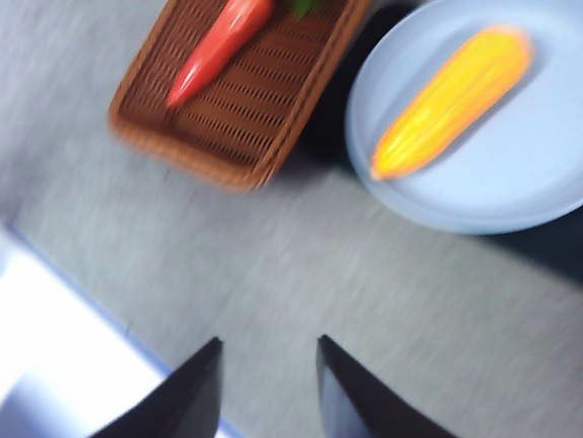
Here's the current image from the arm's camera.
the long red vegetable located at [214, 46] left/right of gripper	left
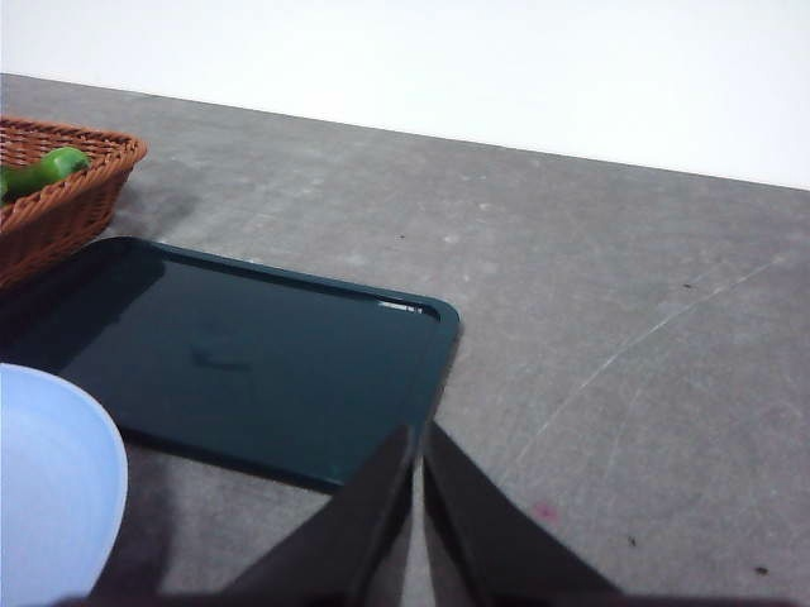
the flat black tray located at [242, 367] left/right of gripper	left
